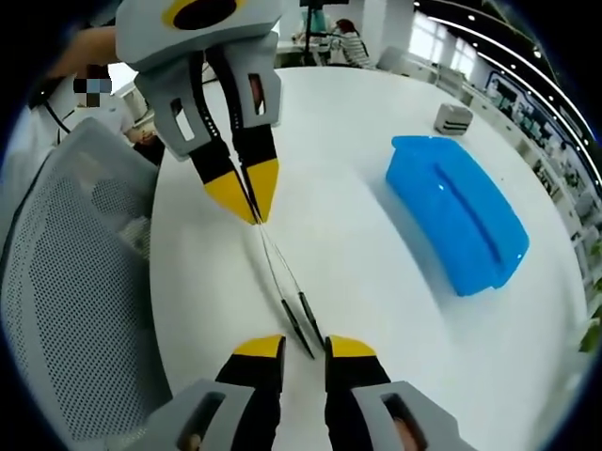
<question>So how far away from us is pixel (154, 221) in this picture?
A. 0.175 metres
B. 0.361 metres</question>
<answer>A</answer>
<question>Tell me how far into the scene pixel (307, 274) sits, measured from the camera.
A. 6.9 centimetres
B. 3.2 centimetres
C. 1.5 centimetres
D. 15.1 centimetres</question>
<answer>D</answer>
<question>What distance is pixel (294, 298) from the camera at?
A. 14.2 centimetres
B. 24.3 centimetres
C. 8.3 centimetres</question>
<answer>A</answer>
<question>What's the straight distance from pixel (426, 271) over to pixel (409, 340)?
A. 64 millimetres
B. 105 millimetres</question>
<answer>A</answer>
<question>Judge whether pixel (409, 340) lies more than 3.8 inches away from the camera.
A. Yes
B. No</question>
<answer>A</answer>
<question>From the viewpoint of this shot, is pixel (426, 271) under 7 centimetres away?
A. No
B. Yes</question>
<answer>A</answer>
